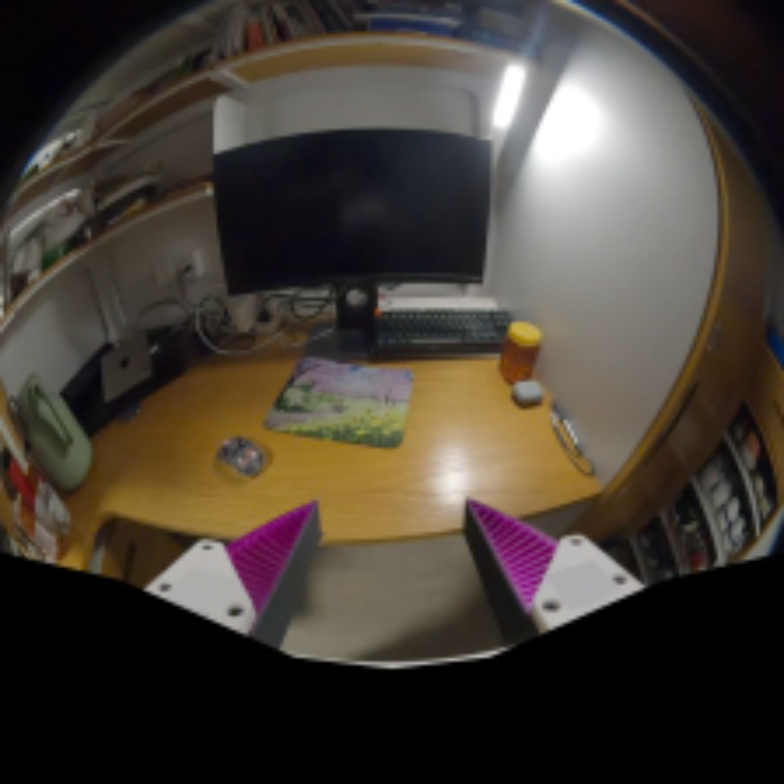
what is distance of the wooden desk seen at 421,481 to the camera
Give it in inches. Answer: Roughly 18.5in from the viewpoint.
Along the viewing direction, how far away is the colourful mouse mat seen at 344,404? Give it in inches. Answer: The colourful mouse mat seen at 344,404 sits about 23.4in away.
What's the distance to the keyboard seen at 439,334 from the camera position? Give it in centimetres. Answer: About 70.2cm.
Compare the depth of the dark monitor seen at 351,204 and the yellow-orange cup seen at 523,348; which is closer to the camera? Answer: That's the dark monitor.
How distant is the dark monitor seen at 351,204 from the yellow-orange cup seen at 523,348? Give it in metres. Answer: That's roughly 0.450m.
